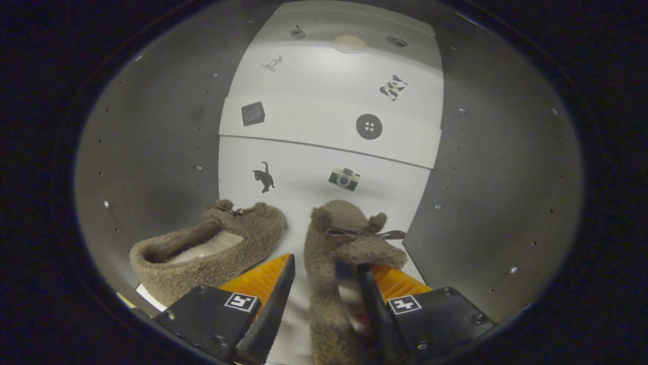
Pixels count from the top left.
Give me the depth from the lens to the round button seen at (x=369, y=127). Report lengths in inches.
9 inches.
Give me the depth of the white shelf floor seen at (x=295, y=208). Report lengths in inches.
11 inches.
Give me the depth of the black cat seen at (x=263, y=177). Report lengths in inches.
10 inches.
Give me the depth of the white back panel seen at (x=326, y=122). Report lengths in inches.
9 inches.
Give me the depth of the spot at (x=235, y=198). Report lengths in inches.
11 inches.
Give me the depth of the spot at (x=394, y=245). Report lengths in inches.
11 inches.
